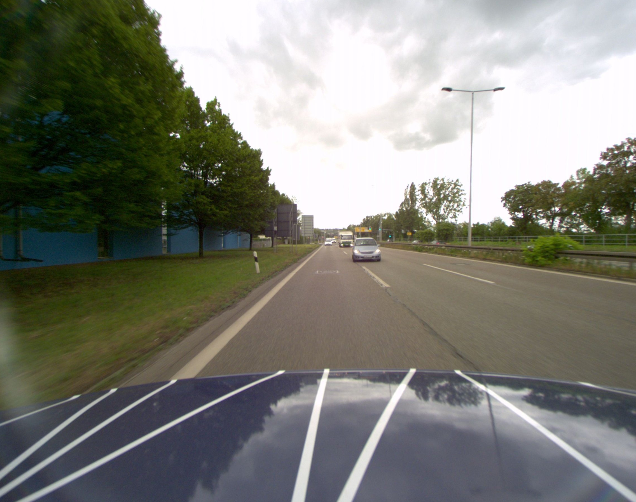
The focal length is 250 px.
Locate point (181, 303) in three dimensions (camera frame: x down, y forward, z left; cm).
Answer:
(136, 683, 353)

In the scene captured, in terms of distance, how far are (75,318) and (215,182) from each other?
1683 centimetres

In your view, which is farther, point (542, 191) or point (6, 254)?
point (542, 191)

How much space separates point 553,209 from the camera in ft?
120

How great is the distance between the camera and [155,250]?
2271 centimetres

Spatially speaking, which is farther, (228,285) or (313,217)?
(313,217)

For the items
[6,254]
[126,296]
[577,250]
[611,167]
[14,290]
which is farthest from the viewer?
[611,167]

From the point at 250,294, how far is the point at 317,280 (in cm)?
298

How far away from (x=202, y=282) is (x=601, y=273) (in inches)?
544

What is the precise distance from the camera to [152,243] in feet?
73.5

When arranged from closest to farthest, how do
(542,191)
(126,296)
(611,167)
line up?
(126,296) → (611,167) → (542,191)

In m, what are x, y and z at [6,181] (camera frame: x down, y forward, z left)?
(-1.36, 5.15, 6.06)

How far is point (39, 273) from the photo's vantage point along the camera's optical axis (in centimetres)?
1239

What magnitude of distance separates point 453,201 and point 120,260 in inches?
2832

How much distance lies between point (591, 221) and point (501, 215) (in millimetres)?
26433

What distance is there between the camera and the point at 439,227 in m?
57.8

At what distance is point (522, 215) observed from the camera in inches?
1619

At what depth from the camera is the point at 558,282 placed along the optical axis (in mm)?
8052

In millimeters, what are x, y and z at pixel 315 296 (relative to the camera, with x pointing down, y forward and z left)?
(1312, 7565, 67)

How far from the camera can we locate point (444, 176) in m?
67.5

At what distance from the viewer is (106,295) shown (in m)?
7.59

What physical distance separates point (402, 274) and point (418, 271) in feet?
4.18

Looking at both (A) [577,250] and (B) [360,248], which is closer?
(A) [577,250]
